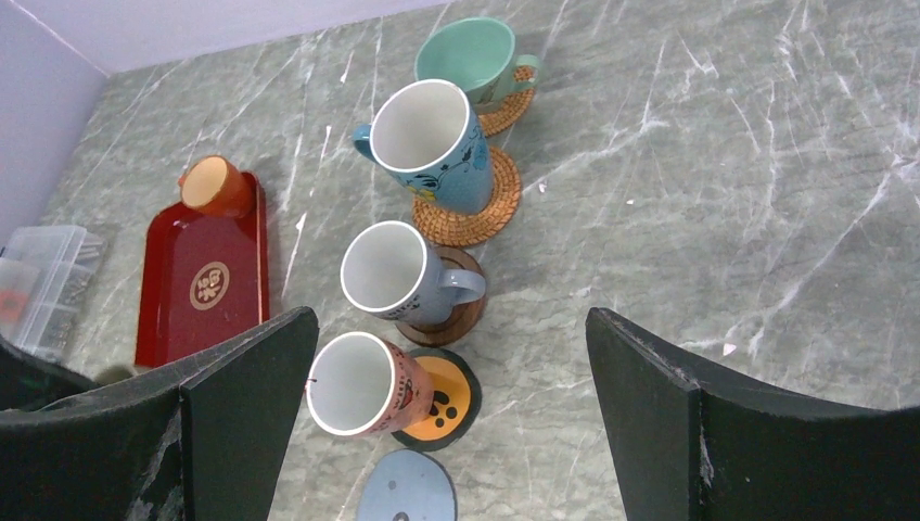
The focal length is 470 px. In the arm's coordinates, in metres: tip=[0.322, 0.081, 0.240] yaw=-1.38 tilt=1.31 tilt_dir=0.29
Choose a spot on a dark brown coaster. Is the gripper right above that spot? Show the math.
Dark brown coaster: pixel (430, 434)
Going straight down, the gripper lands at: (572, 405)
Offset right in the image: about -0.113 m
Offset up in the image: about -0.018 m
Image right, in the arm's axes = (cos(yaw), sin(yaw)) = (cos(-1.38), sin(-1.38)) = (0.190, -0.982)
Image up, in the arm's axes = (-sin(yaw), cos(yaw)) = (0.982, 0.190)
Move = offset right * image right + offset up * image up = -0.113 * (0.190, -0.982) + (-0.018) * (0.982, 0.190) = (-0.039, 0.108) m
Target = tip + move = (0.322, 0.081) + (-0.039, 0.108) = (0.283, 0.189) m
Length of the move = sqrt((-0.039)^2 + 0.108^2) = 0.115 m
Lined up (within 0.02 m)? 0.115 >= 0.02, so no
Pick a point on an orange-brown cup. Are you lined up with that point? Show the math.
Orange-brown cup: pixel (215, 190)
Going straight down, the gripper lands at: (572, 405)
Offset right in the image: about -0.338 m
Offset up in the image: about 0.220 m
Image right, in the arm's axes = (cos(yaw), sin(yaw)) = (cos(-1.38), sin(-1.38)) = (0.190, -0.982)
Image up, in the arm's axes = (-sin(yaw), cos(yaw)) = (0.982, 0.190)
Move = offset right * image right + offset up * image up = -0.338 * (0.190, -0.982) + 0.220 * (0.982, 0.190) = (0.152, 0.374) m
Target = tip + move = (0.322, 0.081) + (0.152, 0.374) = (0.474, 0.455) m
Length of the move = sqrt(0.152^2 + 0.374^2) = 0.404 m
Lined up (within 0.02 m)? 0.404 >= 0.02, so no
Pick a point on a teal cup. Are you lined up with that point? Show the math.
Teal cup: pixel (464, 56)
Going straight down, the gripper lands at: (572, 405)
Offset right in the image: about -0.065 m
Offset up in the image: about 0.315 m
Image right, in the arm's axes = (cos(yaw), sin(yaw)) = (cos(-1.38), sin(-1.38)) = (0.190, -0.982)
Image up, in the arm's axes = (-sin(yaw), cos(yaw)) = (0.982, 0.190)
Move = offset right * image right + offset up * image up = -0.065 * (0.190, -0.982) + 0.315 * (0.982, 0.190) = (0.297, 0.124) m
Target = tip + move = (0.322, 0.081) + (0.297, 0.124) = (0.619, 0.205) m
Length of the move = sqrt(0.297^2 + 0.124^2) = 0.322 m
Lined up (within 0.02 m)? 0.322 >= 0.02, so no
